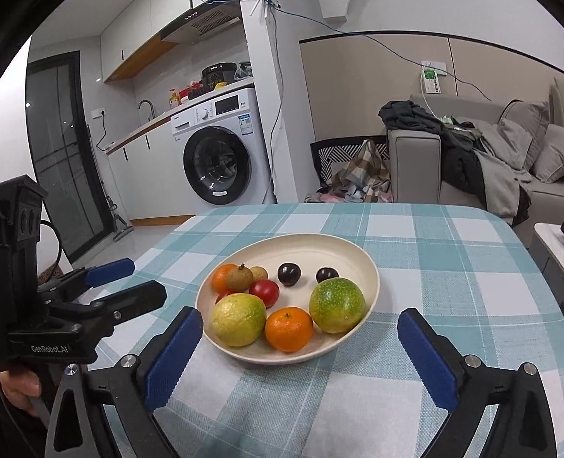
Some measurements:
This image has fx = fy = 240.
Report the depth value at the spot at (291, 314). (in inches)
approximately 7.4in
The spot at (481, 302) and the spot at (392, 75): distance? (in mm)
approximately 1556mm
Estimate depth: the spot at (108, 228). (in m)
approximately 1.969m
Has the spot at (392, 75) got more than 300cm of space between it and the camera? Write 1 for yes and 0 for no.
0
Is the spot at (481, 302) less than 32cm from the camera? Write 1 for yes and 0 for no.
1
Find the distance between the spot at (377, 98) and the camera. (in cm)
approximately 129.9cm
